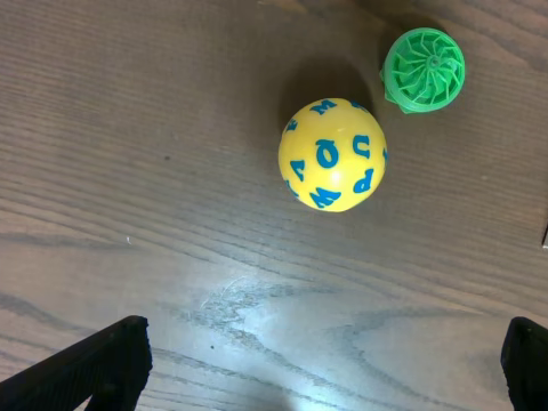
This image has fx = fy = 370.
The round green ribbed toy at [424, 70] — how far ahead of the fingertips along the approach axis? 17.0 centimeters
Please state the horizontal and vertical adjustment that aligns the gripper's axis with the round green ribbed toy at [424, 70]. 6.3 centimeters right and 4.7 centimeters up
